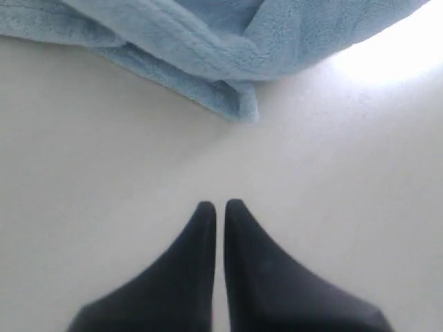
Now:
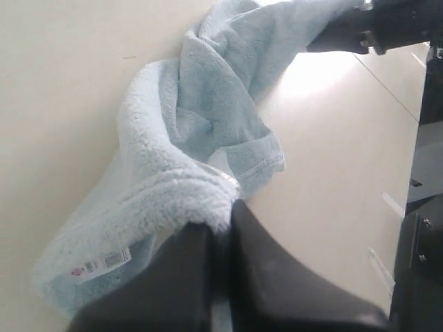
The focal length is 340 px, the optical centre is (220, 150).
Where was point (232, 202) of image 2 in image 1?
moved
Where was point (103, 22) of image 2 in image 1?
out of view
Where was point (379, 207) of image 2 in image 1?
out of view
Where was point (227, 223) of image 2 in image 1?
moved
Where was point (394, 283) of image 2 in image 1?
out of view
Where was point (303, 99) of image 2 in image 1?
[440, 67]
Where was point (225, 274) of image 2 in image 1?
on the gripper
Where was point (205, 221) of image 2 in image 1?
moved
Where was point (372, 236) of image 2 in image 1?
out of view
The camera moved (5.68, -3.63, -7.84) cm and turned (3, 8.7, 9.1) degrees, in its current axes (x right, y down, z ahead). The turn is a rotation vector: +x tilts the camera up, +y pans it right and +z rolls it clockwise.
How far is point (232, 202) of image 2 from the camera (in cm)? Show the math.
Same point in image 1: it moved, so can't triangulate
Depth by eye ≈ 11.4 cm
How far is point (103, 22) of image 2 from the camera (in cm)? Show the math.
Same point in image 1: out of view, so can't triangulate
Depth by eye ≈ 41.5 cm
